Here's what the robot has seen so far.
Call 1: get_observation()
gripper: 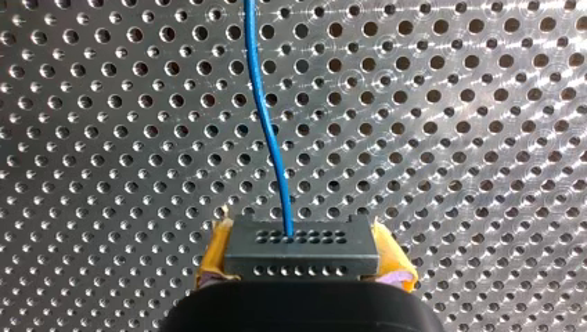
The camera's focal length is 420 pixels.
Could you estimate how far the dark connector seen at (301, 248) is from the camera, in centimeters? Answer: around 11 cm
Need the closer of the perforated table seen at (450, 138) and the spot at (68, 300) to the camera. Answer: the perforated table seen at (450, 138)
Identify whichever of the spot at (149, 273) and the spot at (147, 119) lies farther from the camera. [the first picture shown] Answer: the spot at (149, 273)
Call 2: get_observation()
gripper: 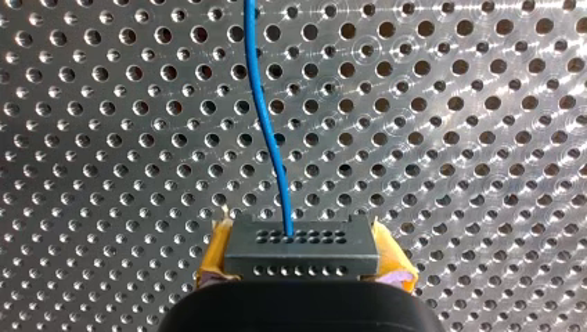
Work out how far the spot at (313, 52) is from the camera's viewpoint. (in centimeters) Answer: around 23 cm
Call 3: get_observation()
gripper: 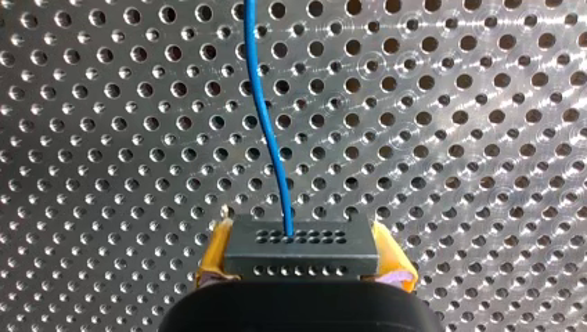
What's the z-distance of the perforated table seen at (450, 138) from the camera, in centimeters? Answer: around 24 cm
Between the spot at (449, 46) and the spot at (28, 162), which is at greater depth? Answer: the spot at (28, 162)
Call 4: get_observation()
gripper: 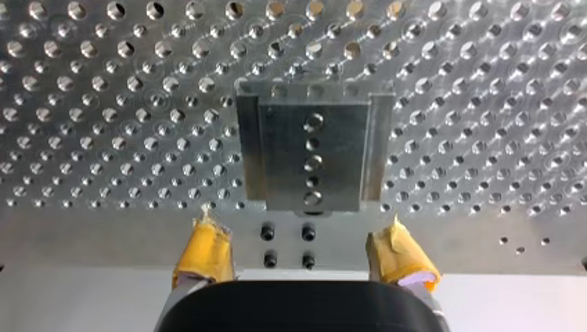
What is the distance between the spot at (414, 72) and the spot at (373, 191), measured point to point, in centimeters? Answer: around 11 cm
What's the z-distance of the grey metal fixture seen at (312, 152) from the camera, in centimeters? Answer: around 13 cm
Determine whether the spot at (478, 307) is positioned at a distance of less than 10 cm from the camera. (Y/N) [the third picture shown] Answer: N
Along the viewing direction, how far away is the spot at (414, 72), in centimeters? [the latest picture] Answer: around 23 cm
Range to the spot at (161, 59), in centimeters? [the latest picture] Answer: around 23 cm
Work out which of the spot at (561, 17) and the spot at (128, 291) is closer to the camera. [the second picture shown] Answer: the spot at (561, 17)
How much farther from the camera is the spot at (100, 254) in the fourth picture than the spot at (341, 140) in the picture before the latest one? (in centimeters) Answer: 8 cm
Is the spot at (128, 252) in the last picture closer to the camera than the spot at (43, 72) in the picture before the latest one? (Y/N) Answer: N
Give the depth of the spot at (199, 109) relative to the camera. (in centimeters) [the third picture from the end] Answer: around 24 cm
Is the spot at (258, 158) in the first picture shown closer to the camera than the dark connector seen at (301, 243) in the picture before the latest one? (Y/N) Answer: N
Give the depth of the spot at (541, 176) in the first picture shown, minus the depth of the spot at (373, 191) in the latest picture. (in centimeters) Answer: 13 cm
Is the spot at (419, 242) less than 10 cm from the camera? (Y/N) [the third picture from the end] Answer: N
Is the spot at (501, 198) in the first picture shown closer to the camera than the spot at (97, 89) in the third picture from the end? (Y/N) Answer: N
